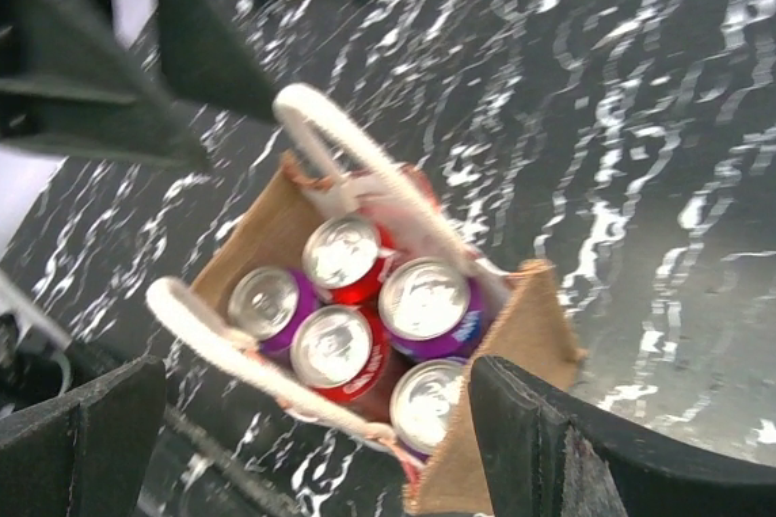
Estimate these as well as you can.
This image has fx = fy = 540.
the bag at [531, 324] side relative to gripper (left/right): Right.
the red can at [334, 348] lateral position vs fingertips: Right: 0.2 centimetres.
distance camera to the red can at [334, 348]: 33.6 centimetres.
